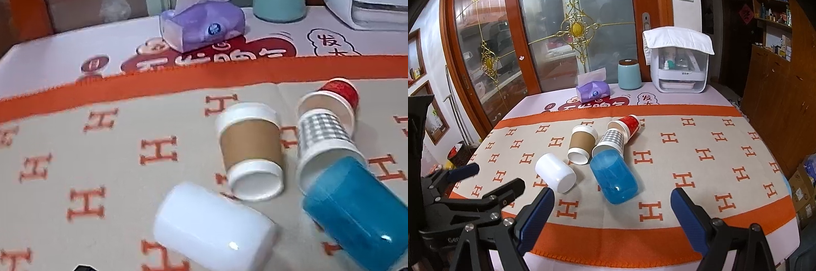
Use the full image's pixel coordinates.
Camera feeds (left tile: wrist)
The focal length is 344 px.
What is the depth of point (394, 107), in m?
0.469
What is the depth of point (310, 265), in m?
0.309
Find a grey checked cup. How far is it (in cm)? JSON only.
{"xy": [325, 137], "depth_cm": 33.1}
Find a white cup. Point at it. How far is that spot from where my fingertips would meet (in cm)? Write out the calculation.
Where the fingertips would meet: pixel (241, 263), depth ≈ 13.1 cm
White cup: pixel (214, 237), depth ≈ 27.5 cm
Forward = object depth - fingertip depth = 27.5 - 13.1 = 14.4 cm
Right of the fingertips ≈ -2.2 cm
Down from the fingertips ≈ 1.6 cm
Total distance = √(forward² + right² + down²) = √(14.4² + (-2.2)² + 1.6²) = 14.7 cm
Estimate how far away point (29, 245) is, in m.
0.319
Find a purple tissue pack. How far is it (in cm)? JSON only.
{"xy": [202, 26], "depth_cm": 56.6}
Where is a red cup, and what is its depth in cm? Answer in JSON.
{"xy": [339, 89], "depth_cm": 38.9}
